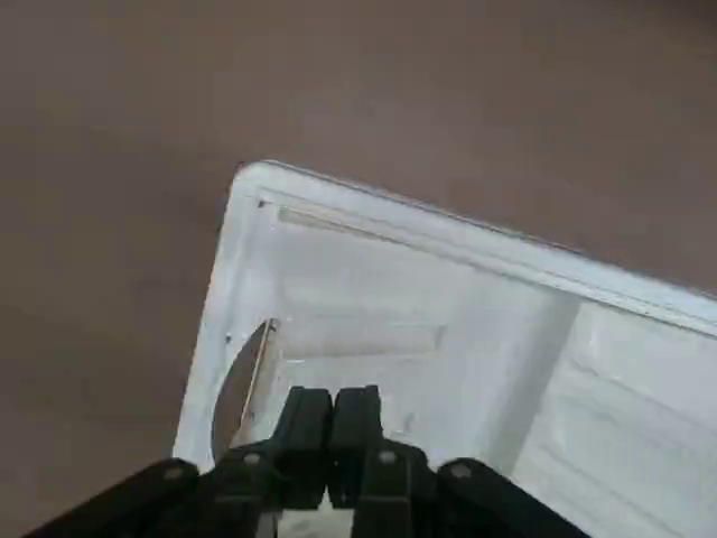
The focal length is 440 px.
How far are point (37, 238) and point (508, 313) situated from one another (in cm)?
47.9

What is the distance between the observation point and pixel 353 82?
1.338 feet

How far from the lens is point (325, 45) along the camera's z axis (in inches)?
15.77

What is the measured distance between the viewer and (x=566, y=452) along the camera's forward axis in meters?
0.45

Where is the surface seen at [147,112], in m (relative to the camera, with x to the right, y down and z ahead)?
(-0.206, -0.155, 0.414)

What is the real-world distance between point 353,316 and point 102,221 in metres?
0.27

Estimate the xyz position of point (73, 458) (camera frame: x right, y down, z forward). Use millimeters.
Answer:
(-324, 208, 481)

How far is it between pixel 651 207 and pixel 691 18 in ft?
0.56

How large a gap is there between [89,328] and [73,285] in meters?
0.05

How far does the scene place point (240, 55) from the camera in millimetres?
403

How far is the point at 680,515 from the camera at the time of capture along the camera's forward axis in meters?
0.40

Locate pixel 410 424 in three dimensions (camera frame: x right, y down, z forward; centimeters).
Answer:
(5.0, 15.4, 44.2)

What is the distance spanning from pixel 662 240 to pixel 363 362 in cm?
32.9

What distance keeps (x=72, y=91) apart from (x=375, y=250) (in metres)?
0.33

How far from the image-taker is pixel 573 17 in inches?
15.54

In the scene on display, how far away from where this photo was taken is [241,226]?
213 mm

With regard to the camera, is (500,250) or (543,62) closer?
(500,250)

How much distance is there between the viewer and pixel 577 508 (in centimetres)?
45.3

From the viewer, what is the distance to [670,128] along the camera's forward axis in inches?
16.36

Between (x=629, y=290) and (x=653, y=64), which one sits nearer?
(x=629, y=290)

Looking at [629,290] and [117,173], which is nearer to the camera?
[629,290]
